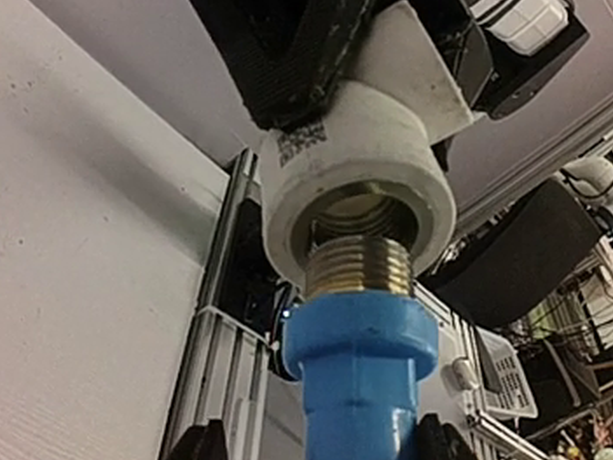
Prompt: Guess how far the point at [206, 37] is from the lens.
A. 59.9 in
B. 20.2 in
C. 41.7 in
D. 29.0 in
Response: D.

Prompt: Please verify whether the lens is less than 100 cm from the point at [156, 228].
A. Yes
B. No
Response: A.

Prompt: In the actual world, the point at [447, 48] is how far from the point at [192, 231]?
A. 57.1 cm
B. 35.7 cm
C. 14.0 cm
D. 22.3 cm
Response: A.

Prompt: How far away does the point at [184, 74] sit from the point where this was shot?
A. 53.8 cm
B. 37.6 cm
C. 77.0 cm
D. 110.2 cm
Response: C.

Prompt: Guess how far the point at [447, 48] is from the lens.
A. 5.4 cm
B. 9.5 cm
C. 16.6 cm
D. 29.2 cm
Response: C.

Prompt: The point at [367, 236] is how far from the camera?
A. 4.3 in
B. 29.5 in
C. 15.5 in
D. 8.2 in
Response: A.

